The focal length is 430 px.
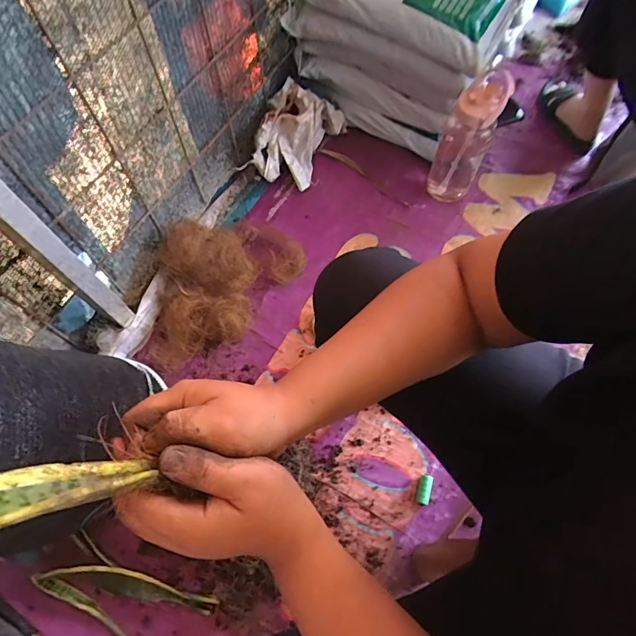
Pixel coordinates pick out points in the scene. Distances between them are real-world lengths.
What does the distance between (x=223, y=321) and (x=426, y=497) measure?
52.2cm

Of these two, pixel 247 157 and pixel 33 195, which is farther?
pixel 247 157

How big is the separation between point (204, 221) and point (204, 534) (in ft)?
3.054

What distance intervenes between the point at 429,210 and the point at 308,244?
321mm

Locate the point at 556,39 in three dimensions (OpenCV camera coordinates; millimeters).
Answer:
(744, -870, 1328)

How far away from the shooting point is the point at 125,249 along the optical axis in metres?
0.879

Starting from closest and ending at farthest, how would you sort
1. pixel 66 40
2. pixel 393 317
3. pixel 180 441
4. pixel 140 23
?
pixel 180 441
pixel 393 317
pixel 66 40
pixel 140 23

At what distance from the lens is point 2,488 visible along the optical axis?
0.581ft

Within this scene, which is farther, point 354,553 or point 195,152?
point 195,152

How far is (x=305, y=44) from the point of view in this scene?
1027 mm

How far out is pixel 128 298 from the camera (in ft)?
3.156

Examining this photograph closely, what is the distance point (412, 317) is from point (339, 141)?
3.161 ft

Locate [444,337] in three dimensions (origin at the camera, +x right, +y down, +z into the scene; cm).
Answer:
(10.7, 1.7, 36.1)

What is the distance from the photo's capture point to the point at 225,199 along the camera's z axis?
3.663 feet

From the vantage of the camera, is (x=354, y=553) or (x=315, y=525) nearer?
(x=315, y=525)

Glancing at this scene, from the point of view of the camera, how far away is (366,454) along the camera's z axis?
0.837 m

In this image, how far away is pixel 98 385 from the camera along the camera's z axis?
62.1cm

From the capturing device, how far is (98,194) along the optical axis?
757 mm

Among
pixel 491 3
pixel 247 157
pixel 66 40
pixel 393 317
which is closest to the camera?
pixel 393 317

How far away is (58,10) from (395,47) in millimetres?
663

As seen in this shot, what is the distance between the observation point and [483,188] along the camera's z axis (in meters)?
1.129

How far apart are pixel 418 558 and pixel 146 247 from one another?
817 millimetres

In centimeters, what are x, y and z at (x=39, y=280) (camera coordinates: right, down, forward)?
(-47.8, -6.5, 73.0)
